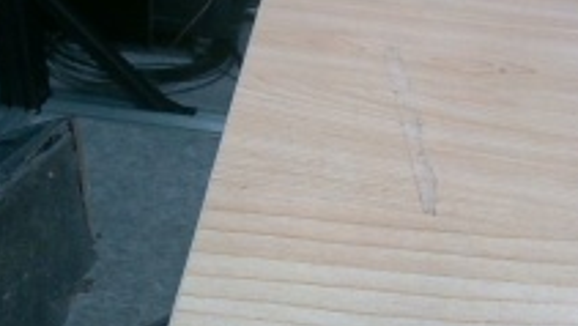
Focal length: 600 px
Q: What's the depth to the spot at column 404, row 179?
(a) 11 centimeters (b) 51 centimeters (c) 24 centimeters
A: c
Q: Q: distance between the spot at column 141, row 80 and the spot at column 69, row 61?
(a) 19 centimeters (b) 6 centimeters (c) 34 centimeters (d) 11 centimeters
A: c
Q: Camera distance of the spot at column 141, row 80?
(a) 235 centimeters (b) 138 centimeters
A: b
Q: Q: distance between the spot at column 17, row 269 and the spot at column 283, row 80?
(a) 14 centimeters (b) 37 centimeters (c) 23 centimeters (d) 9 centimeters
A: c
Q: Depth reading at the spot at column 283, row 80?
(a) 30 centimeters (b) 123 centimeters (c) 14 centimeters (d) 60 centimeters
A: a
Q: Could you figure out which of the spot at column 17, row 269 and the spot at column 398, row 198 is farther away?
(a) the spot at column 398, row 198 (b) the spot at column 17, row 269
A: a
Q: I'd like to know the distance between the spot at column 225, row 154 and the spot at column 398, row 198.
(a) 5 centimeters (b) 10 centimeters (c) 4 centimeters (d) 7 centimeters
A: d
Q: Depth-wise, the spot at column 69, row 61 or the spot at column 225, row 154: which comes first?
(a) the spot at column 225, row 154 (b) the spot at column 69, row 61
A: a
